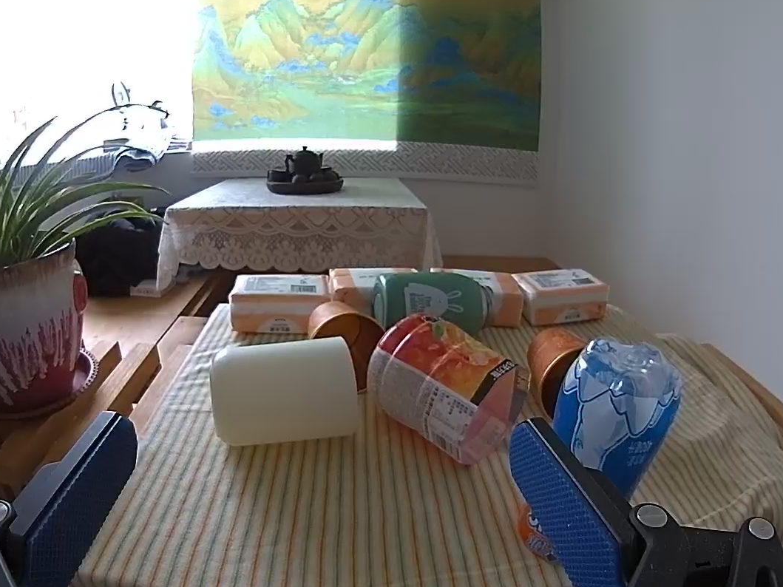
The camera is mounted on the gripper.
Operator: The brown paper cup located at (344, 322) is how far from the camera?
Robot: 38.6 cm
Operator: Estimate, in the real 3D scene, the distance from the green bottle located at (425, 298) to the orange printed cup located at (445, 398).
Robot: 17.1 cm
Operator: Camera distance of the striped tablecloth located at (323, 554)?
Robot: 22.8 cm
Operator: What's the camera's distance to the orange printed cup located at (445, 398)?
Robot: 28.3 cm
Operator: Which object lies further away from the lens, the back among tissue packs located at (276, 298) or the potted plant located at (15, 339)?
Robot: the back among tissue packs
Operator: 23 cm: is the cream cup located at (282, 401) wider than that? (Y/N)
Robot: N
